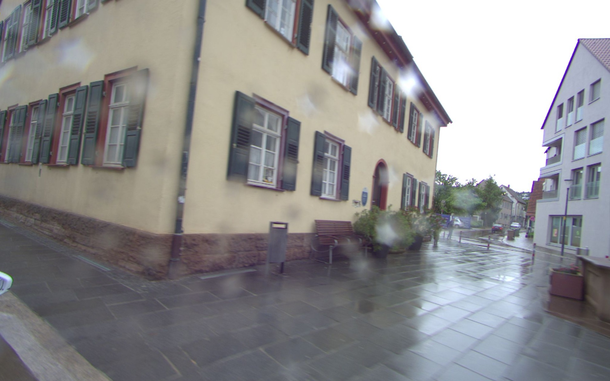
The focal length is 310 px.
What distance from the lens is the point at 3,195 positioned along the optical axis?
876 centimetres

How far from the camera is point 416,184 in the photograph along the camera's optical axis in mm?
15283

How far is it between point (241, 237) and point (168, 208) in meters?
1.50

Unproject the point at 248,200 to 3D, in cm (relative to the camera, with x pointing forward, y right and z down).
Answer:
(598, -110, 3)

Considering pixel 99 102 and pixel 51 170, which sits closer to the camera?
pixel 99 102

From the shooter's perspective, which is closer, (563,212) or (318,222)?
(318,222)

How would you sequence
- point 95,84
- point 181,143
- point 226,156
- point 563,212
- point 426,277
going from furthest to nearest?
point 563,212 → point 426,277 → point 95,84 → point 226,156 → point 181,143

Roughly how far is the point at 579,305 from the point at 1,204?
47.9 ft

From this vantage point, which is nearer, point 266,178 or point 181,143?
point 181,143

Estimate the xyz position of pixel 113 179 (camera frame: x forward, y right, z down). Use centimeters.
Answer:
(534, -328, -32)

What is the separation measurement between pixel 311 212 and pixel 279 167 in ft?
5.14

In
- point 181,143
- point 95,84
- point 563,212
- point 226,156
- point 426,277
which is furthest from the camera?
point 563,212

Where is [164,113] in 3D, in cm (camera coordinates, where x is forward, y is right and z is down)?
(466, -212, -122)

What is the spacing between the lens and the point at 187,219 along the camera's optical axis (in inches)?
193

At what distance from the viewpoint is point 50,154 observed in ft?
23.0

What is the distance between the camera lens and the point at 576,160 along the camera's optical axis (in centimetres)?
2377

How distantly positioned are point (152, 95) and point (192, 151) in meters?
1.03

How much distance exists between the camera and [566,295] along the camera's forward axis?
7.02 meters

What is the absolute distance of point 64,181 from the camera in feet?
21.3

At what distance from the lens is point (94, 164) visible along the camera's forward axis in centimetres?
583

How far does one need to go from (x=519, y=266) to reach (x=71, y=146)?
560 inches

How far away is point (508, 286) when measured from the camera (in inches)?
295

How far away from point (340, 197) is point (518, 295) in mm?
4697
